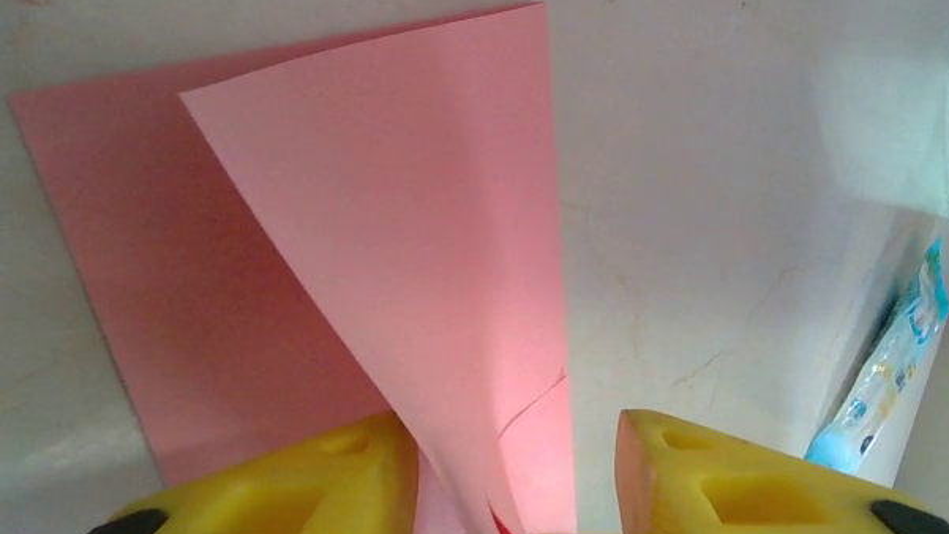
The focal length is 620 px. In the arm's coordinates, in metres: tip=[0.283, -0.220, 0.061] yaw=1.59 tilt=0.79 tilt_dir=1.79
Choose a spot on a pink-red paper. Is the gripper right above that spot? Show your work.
Pink-red paper: at (390, 157)
Spot straight below the gripper: (363, 342)
Offset right in the picture ≈ 0.010 m
Offset up in the picture ≈ 0.036 m
Picture right, in the arm's axes = (cos(yaw), sin(yaw)) = (cos(1.59), sin(1.59)) = (-0.019, 1.000)
Picture up, in the arm's axes = (-sin(yaw), cos(yaw)) = (-1.000, -0.019)
Move = offset right · picture right + offset up · picture up = 0.010 · (-0.019, 1.000) + 0.036 · (-1.000, -0.019) = (-0.036, 0.009) m
New position = tip + move = (0.283, -0.220) + (-0.036, 0.009) = (0.247, -0.211) m
Length of the move = √((-0.036)² + 0.009²) = 0.037 m
Lined up (within 0.02 m)? 0.037 ≥ 0.02, so no
